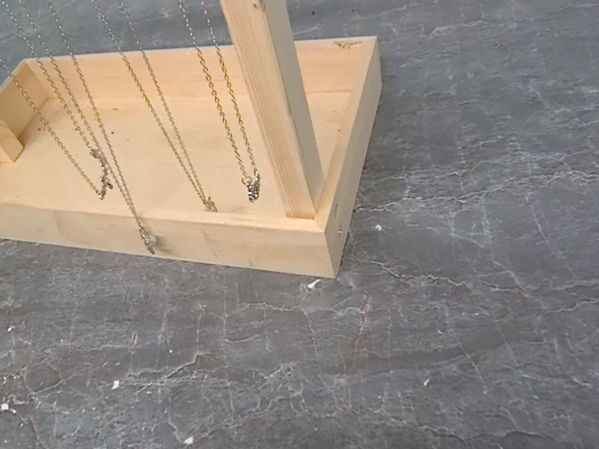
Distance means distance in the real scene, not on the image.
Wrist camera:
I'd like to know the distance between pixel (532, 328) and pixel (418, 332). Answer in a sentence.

Pixel (532, 328) and pixel (418, 332) are 4.9 cm apart.

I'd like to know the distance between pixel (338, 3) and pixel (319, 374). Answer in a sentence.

Pixel (338, 3) and pixel (319, 374) are 31.8 cm apart.

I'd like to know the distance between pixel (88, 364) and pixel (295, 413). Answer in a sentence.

Pixel (88, 364) and pixel (295, 413) are 12.0 cm apart.

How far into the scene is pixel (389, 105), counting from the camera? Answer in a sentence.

From the lens, pixel (389, 105) is about 36.1 cm away.

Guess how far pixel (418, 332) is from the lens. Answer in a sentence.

Measured from the camera, pixel (418, 332) is 25.7 cm away.

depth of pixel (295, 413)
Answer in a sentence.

Seen from the camera, pixel (295, 413) lies at a depth of 24.3 cm.

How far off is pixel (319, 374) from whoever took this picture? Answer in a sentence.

Pixel (319, 374) sits 25.3 cm from the camera.

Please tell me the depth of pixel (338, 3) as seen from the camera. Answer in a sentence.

Seen from the camera, pixel (338, 3) lies at a depth of 45.7 cm.

